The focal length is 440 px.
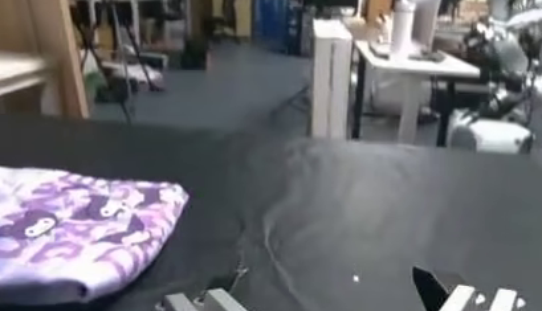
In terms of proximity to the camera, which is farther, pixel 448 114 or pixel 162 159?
pixel 448 114

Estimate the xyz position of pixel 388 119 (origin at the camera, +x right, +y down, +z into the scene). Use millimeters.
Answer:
(1014, -305, 3682)

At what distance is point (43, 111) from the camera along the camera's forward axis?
142.8 centimetres

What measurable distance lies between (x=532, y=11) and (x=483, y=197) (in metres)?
2.412

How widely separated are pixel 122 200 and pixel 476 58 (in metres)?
2.505

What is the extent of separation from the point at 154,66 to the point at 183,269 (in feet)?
17.052

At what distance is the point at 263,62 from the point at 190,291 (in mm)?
5740

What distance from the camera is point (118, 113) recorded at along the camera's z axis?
3.623 metres

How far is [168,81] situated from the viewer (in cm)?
477.2

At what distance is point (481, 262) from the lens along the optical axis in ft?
1.343

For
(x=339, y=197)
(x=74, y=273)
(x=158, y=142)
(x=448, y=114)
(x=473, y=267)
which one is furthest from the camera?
(x=448, y=114)

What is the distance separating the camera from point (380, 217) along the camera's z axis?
1.610 feet

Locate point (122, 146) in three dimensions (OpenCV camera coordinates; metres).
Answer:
(-0.222, -0.013, 0.685)

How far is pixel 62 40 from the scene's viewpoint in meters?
1.315

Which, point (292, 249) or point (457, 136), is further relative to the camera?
point (457, 136)

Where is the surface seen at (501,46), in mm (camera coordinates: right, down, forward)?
(1358, -641, 2474)

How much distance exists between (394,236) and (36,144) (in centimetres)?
53.9

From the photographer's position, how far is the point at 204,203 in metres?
0.521

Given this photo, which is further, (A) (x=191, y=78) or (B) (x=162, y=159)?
(A) (x=191, y=78)

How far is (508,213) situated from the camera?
502 mm

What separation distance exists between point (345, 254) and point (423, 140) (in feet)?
9.559

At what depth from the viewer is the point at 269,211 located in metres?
0.505

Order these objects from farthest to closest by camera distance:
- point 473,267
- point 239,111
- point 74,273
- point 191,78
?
point 191,78 → point 239,111 → point 473,267 → point 74,273
